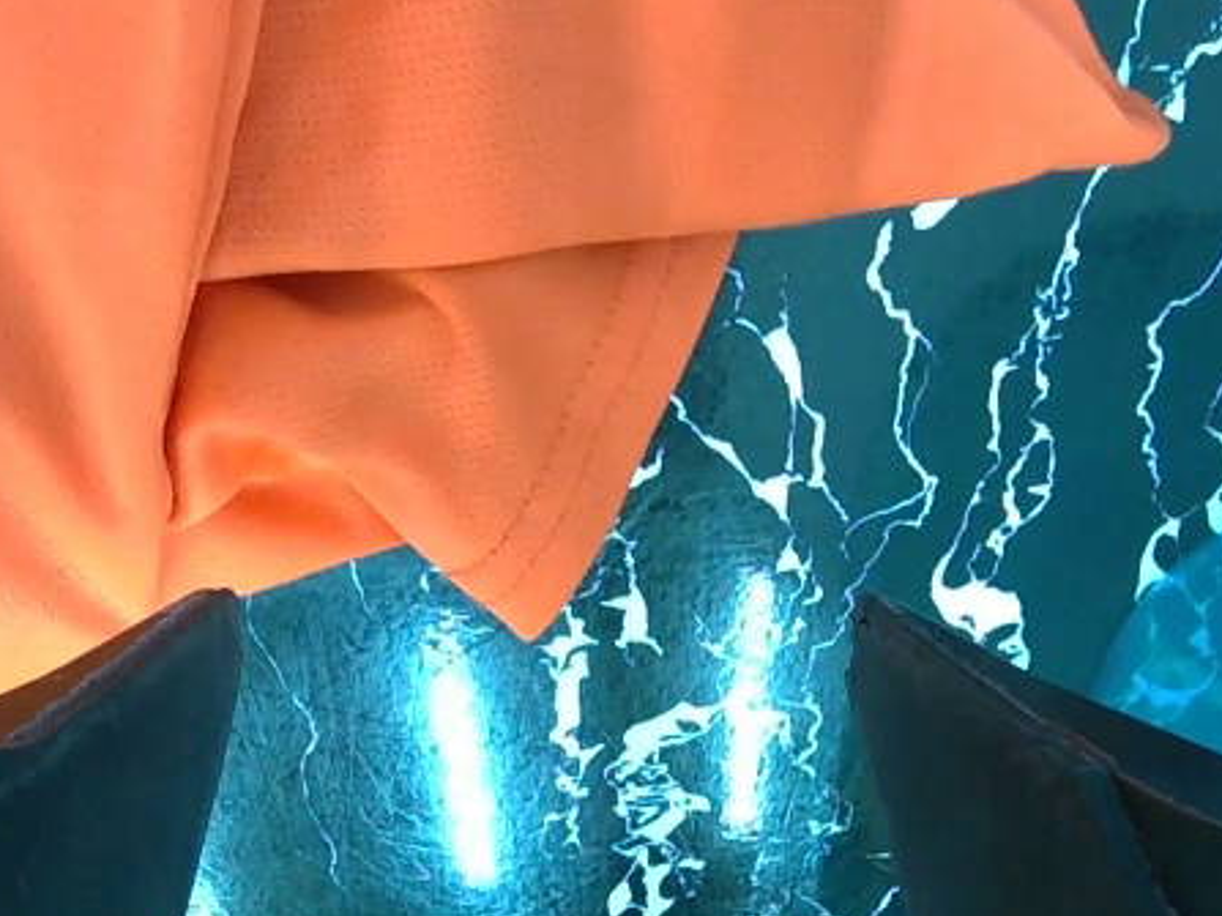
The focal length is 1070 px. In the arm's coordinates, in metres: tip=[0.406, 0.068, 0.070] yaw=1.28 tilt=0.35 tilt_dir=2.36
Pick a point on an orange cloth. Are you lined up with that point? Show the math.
Orange cloth: pixel (184, 203)
Where the gripper would land: (508, 512)
Error right in the image: about -0.041 m
Error up in the image: about 0.053 m
Image right, in the arm's axes = (cos(yaw), sin(yaw)) = (cos(1.28), sin(1.28)) = (0.287, 0.958)
Image up, in the arm's axes = (-sin(yaw), cos(yaw)) = (-0.958, 0.287)
Move = error right * image right + error up * image up = -0.041 * (0.287, 0.958) + 0.053 * (-0.958, 0.287) = (-0.063, -0.024) m
Target = tip + move = (0.406, 0.068) + (-0.063, -0.024) = (0.343, 0.044) m
Length of the move = sqrt((-0.063)^2 + (-0.024)^2) = 0.067 m
Lined up (within 0.02 m)? 0.067 >= 0.02, so no
